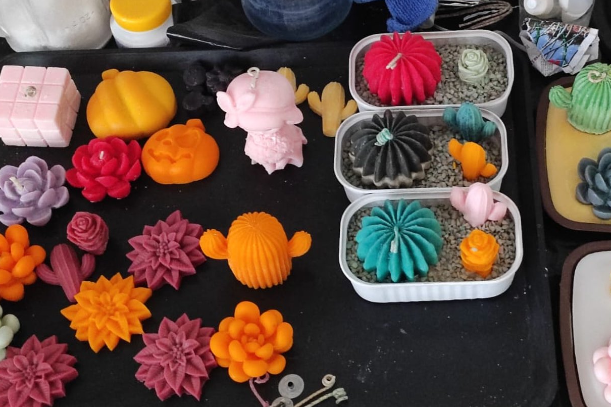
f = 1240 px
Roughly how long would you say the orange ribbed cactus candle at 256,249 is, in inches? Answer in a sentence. Taking its longest dimension, the orange ribbed cactus candle at 256,249 measures about 2.4 in.
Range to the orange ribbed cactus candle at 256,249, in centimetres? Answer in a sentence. The camera is separated from the orange ribbed cactus candle at 256,249 by 71.0 cm.
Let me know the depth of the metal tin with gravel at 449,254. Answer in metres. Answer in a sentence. The metal tin with gravel at 449,254 sits 0.726 m from the camera.
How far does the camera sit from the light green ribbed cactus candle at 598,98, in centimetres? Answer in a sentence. Relative to the camera, the light green ribbed cactus candle at 598,98 sits at a depth of 76.0 cm.
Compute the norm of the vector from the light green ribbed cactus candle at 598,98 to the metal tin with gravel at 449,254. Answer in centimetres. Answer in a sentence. The segment joining the light green ribbed cactus candle at 598,98 and the metal tin with gravel at 449,254 has a length of 13.5 cm.
